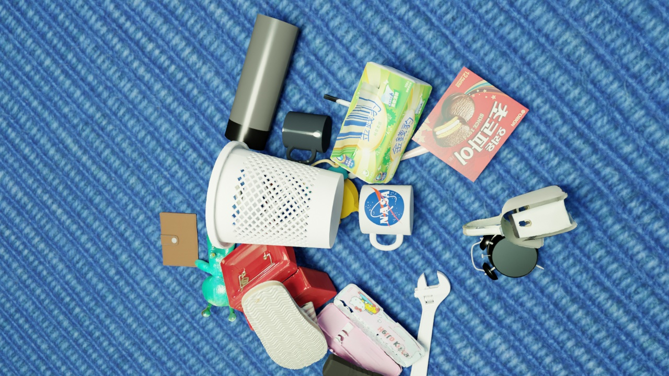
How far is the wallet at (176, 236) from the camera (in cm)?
105.4
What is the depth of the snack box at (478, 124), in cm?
85.2
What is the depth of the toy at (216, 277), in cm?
101.5
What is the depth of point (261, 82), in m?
0.876
